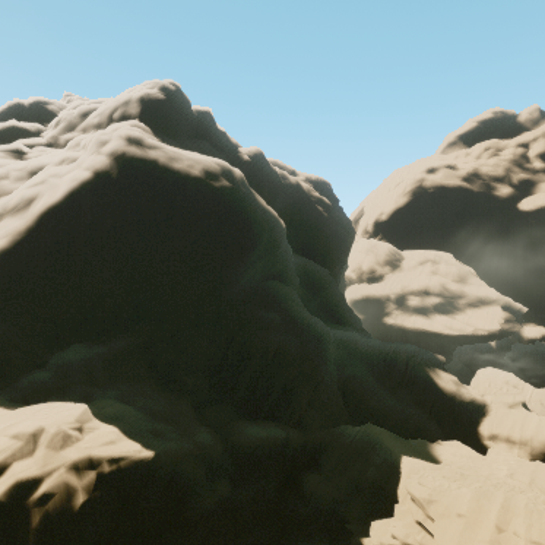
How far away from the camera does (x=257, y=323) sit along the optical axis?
29109 mm

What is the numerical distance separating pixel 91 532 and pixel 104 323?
1385 centimetres

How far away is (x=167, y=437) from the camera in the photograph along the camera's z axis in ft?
62.0

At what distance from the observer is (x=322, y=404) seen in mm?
27843

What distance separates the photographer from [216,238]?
29100 mm

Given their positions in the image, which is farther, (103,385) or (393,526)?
(103,385)

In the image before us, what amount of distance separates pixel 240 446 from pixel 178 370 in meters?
5.70

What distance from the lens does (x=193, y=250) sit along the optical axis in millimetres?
27968

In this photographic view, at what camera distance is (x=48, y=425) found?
53.1 feet

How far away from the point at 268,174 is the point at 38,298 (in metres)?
31.8

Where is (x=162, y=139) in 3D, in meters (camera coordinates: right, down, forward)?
(-7.96, -9.79, 36.21)

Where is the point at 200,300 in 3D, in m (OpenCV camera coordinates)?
(-4.18, 1.74, 28.60)

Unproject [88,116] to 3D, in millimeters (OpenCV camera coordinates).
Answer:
(-15413, -13170, 42095)

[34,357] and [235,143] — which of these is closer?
[34,357]

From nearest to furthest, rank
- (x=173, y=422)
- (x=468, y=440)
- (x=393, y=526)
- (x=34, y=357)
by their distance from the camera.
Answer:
(x=393, y=526)
(x=173, y=422)
(x=34, y=357)
(x=468, y=440)

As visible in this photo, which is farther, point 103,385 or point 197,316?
point 197,316

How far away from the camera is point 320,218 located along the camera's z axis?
53.3m

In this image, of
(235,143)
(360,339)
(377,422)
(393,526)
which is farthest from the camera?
(235,143)

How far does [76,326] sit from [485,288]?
66342 mm

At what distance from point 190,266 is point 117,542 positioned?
15.9m

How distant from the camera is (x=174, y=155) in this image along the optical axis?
32123 mm

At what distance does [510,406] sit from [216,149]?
36.0m

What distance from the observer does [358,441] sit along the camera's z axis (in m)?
23.0
